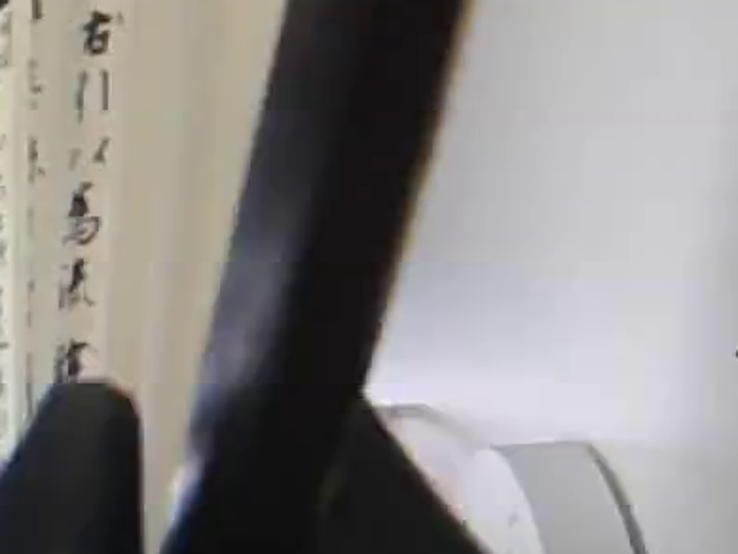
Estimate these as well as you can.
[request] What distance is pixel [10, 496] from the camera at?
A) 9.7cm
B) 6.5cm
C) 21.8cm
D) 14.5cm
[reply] A) 9.7cm
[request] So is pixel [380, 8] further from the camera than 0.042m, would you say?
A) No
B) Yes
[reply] B) Yes
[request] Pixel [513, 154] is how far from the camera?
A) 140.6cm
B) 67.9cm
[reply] B) 67.9cm
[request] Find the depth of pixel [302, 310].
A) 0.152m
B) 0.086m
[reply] B) 0.086m
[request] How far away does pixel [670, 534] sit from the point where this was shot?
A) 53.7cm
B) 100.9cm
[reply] A) 53.7cm
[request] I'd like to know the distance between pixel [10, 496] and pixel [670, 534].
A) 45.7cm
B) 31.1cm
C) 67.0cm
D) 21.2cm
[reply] A) 45.7cm
